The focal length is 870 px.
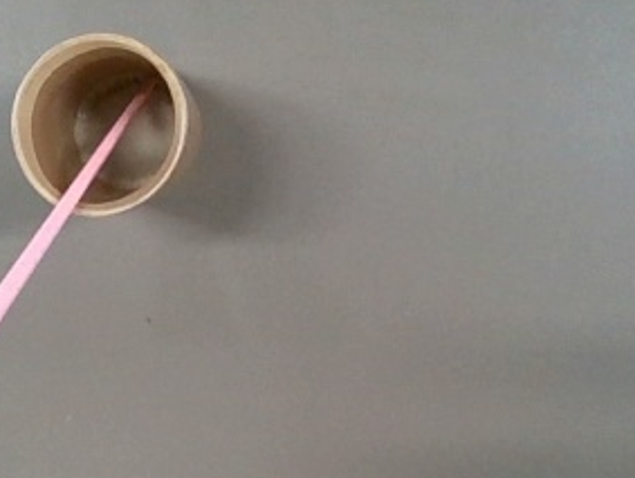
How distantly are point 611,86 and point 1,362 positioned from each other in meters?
0.405

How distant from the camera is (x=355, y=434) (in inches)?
21.58

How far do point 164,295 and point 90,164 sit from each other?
139mm

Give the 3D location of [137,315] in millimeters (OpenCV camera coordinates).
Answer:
(-111, 47, 529)

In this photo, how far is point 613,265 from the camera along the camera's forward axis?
548mm

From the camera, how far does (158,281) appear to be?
0.528 meters

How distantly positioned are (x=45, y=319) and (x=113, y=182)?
0.321 feet

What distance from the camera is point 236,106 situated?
52.0 centimetres

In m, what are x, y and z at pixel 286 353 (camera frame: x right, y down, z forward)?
(-0.020, 0.072, 0.539)

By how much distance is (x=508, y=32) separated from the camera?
0.527m

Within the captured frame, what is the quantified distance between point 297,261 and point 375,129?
0.300 ft

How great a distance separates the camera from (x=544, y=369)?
552 mm

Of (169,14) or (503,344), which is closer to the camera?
(169,14)

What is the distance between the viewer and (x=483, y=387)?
0.551 m

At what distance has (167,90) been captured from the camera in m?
0.503
